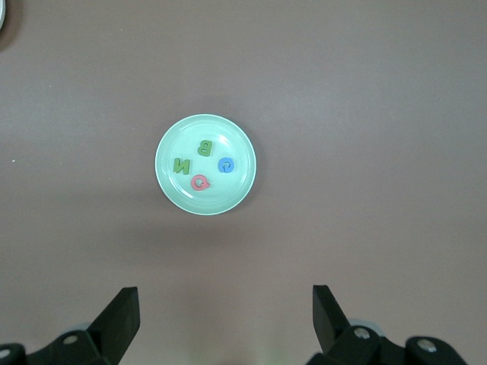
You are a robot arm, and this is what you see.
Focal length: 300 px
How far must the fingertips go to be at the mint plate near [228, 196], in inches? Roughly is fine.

around 17 in

